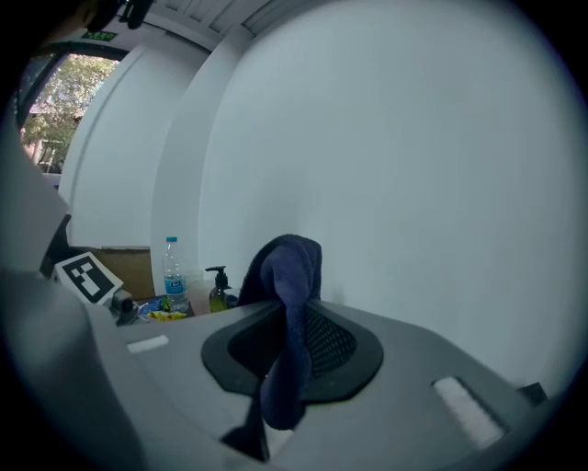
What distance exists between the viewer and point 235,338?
0.181 feet

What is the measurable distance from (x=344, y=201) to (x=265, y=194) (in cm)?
17.0

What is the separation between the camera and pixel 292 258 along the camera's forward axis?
0.11 meters

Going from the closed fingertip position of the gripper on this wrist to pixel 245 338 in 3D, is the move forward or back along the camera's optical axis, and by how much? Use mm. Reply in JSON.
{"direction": "back", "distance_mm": 45}

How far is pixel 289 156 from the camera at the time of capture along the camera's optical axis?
0.25 meters

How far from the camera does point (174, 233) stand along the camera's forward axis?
447mm

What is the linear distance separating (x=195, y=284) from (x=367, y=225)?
1.391ft

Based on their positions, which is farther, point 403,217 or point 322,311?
point 403,217

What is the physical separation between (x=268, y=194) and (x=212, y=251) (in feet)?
1.02

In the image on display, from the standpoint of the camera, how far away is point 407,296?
13.6 cm

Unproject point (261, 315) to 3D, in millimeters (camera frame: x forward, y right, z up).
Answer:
(76, -21, -51)

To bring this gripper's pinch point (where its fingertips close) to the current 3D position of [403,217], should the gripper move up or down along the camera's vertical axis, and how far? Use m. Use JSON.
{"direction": "up", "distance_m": 0.072}

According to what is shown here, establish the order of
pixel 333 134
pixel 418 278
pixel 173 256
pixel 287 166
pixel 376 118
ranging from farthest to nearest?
pixel 173 256 > pixel 287 166 > pixel 333 134 > pixel 376 118 > pixel 418 278

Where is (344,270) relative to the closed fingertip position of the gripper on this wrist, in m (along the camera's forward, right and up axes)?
(0.082, 0.076, -0.001)

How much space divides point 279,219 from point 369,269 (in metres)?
0.18

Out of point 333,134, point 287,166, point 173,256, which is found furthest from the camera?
point 173,256

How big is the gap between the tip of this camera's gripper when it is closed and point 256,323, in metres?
0.04

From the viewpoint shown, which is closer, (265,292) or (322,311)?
(322,311)

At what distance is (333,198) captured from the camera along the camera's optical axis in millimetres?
201

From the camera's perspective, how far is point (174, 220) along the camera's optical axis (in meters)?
0.45

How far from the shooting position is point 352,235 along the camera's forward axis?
18.4cm

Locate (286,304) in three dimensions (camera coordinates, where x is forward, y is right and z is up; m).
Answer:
(0.097, -0.007, -0.054)

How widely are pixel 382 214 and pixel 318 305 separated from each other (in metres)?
0.14

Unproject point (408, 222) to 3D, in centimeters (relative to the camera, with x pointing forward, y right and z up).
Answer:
(14.1, 13.7, 1.3)

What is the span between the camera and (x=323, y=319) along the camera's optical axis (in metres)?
0.08

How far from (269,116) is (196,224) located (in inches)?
19.81
